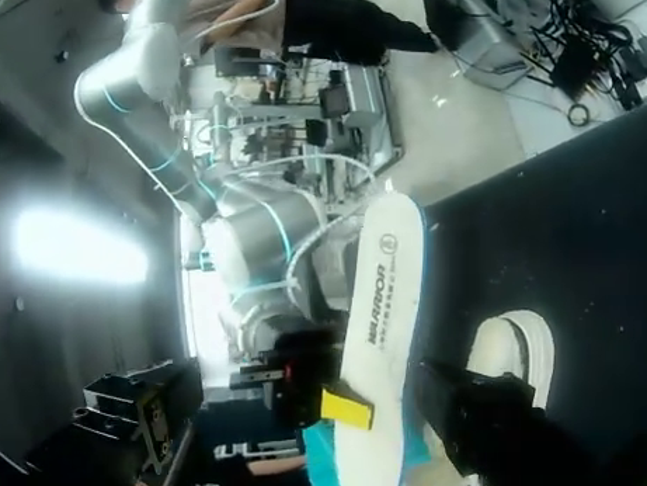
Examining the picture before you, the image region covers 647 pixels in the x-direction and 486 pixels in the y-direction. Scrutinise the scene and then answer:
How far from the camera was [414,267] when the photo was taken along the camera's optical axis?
161mm

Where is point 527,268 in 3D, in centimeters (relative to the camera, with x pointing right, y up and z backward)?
(20.4, -2.4, -24.6)

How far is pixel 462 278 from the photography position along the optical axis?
0.356 m

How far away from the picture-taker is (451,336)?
37.9 cm

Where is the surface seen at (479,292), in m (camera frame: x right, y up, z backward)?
(0.191, -0.058, -0.324)

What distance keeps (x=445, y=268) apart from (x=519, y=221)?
6.17 inches

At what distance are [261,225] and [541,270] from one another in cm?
36.3

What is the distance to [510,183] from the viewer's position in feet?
0.856

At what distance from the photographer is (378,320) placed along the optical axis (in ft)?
0.600

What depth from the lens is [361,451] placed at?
0.180 meters

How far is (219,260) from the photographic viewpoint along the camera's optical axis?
405 millimetres

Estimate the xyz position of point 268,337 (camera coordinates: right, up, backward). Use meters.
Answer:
(-0.057, -0.100, -0.299)

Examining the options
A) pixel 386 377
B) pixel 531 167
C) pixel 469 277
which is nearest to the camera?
pixel 386 377

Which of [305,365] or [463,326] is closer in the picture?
[305,365]

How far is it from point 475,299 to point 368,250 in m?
0.211

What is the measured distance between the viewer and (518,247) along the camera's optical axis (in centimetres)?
25.8

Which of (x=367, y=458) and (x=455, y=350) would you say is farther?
(x=455, y=350)

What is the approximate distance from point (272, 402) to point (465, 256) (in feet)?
0.925

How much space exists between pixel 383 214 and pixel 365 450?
169 mm

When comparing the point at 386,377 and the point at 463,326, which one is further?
the point at 463,326

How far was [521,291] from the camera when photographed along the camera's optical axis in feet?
0.834

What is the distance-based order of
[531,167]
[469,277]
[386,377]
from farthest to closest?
[469,277], [531,167], [386,377]

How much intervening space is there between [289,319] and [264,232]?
144 mm
